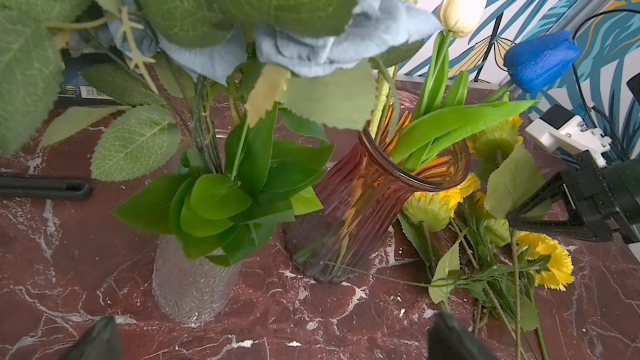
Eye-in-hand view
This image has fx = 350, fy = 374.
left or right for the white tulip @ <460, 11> Right
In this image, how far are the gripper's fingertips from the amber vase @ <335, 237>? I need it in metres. ~0.270 metres
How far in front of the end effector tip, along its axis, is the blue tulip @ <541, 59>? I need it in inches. ~6.8 inches
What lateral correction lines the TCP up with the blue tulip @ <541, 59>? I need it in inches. Right by 7.2 inches
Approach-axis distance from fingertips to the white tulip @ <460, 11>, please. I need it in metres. ~0.234 metres
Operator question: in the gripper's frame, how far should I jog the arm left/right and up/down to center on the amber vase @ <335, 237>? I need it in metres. Right by 0.062 metres, down by 0.163 metres
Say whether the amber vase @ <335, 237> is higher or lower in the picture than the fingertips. Higher
